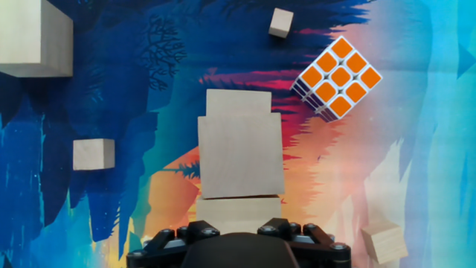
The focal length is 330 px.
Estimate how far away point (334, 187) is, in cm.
35.8
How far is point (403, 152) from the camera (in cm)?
36.0
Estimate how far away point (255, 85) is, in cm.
36.0
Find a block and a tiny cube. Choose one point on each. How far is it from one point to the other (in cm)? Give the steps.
Block: at (37, 26), depth ≈ 29.9 cm
Tiny cube: at (281, 21), depth ≈ 34.2 cm
Offset in the image plane ≈ 22.3 cm
Depth offset = 34.2 - 29.9 = 4.3 cm
Distance = √(offset in the image plane² + depth offset²) = √(22.3² + 4.3²) = 22.7 cm
